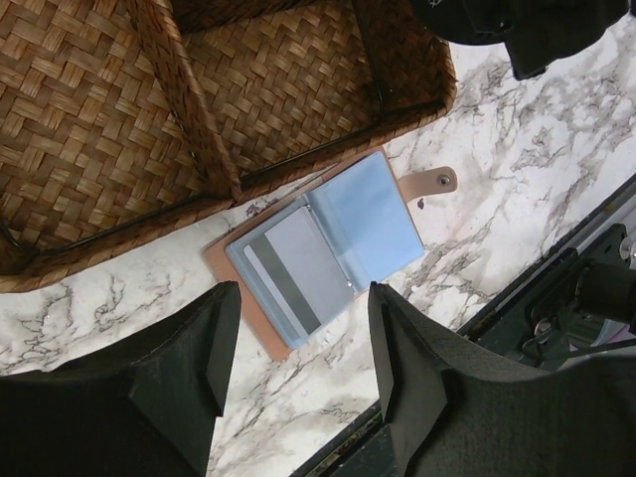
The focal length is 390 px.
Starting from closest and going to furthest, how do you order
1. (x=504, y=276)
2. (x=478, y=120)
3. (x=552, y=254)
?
(x=478, y=120) < (x=504, y=276) < (x=552, y=254)

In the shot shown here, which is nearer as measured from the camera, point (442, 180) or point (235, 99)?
point (235, 99)

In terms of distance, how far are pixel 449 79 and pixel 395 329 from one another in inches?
7.29

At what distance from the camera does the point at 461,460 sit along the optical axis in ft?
0.21

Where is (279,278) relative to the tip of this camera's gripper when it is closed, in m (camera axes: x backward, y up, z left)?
(-0.127, -0.006, 0.023)

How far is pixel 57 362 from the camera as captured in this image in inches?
9.07

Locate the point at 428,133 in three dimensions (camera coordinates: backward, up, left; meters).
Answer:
(-0.335, 0.094, -0.093)

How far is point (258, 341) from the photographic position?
0.29 metres

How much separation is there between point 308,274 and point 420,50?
6.57 inches

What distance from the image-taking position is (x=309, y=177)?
0.949ft

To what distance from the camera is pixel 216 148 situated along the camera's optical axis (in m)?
0.19

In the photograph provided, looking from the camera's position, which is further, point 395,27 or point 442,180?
point 442,180

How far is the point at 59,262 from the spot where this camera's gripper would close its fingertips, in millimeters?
130

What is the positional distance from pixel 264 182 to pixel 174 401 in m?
0.15

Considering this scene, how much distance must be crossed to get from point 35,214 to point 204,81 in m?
0.12

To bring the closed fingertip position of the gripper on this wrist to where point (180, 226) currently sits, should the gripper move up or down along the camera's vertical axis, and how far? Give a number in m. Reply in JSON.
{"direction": "up", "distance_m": 0.027}

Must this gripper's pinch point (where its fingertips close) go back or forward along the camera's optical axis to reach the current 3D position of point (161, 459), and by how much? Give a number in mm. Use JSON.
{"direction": "back", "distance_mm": 70}

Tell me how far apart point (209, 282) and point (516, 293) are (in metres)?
0.33

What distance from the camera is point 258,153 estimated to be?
0.27 meters

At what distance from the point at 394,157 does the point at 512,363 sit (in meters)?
0.27

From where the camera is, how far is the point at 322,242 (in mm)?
289

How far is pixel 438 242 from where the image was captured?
361mm

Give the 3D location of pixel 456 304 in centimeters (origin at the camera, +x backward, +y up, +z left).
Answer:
(-38.4, -6.1, -13.4)

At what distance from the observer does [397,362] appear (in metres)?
0.10

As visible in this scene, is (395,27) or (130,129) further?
(395,27)

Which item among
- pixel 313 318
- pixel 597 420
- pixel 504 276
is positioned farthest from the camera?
pixel 504 276

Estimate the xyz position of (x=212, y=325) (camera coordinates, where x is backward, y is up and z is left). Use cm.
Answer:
(-11.3, -2.4, 3.2)
